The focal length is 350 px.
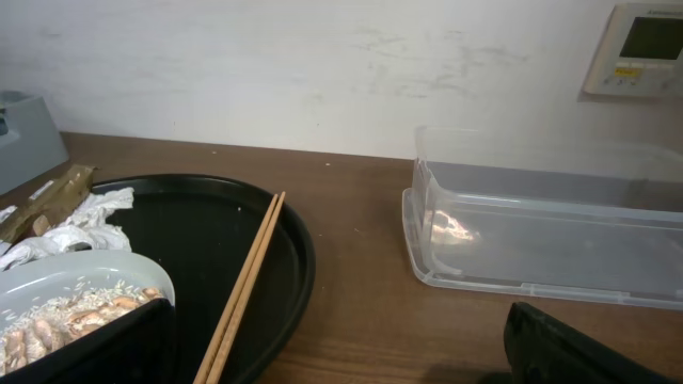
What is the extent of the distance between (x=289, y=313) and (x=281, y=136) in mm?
383

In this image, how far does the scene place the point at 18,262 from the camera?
32.0 cm

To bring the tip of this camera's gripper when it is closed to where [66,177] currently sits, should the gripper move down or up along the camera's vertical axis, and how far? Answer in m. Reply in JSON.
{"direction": "up", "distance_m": 0.050}

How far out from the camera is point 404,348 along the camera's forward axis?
283 mm

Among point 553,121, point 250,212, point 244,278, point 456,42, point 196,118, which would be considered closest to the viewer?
point 244,278

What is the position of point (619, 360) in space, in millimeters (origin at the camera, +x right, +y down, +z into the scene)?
(52, 31, 63)

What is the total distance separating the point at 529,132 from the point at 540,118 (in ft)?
0.087

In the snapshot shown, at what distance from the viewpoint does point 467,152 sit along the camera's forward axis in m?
0.446

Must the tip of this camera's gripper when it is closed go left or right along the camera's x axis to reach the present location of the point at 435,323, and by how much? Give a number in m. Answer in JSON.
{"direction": "right", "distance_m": 0.087}

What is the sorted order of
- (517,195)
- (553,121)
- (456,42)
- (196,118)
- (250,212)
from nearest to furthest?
1. (250,212)
2. (517,195)
3. (456,42)
4. (553,121)
5. (196,118)

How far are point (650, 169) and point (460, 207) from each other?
31.7cm

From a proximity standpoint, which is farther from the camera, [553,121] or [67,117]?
[67,117]

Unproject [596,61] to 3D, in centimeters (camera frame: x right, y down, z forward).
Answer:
(37.6, -18.9, 50.1)

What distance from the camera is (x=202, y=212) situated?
17.20 inches

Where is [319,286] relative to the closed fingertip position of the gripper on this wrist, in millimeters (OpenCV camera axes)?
(-18, 59, 245)

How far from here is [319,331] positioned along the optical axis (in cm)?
29.4

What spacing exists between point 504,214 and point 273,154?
417 millimetres

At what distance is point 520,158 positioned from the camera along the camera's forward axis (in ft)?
1.489

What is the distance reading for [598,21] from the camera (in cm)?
48.3

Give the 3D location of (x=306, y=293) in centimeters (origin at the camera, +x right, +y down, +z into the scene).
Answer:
(-2.8, 9.0, 30.3)

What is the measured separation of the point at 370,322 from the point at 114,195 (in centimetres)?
35.6

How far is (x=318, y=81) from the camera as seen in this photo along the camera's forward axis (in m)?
0.568

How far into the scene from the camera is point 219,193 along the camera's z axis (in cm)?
46.8

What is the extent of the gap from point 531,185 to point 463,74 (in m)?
0.200

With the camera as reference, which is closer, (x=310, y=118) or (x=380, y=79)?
(x=380, y=79)

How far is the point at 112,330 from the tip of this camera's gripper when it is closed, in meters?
0.053

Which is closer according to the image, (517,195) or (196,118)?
(517,195)
